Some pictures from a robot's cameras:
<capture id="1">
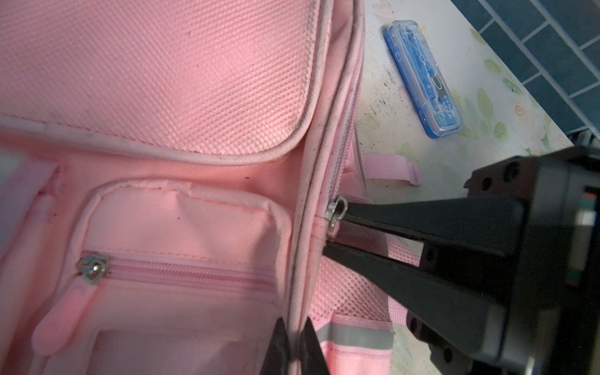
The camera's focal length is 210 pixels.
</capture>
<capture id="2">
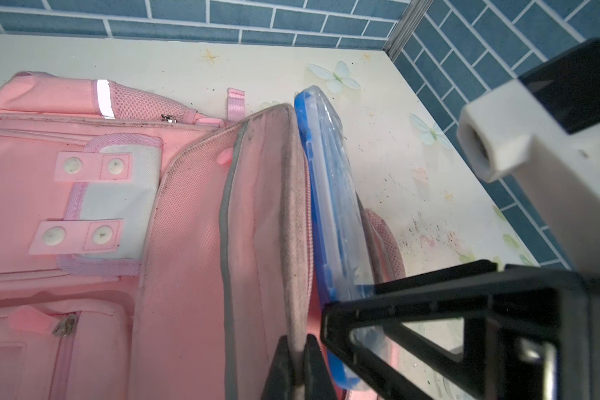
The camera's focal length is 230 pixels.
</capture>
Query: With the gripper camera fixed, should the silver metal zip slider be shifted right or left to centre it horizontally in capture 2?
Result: Right.
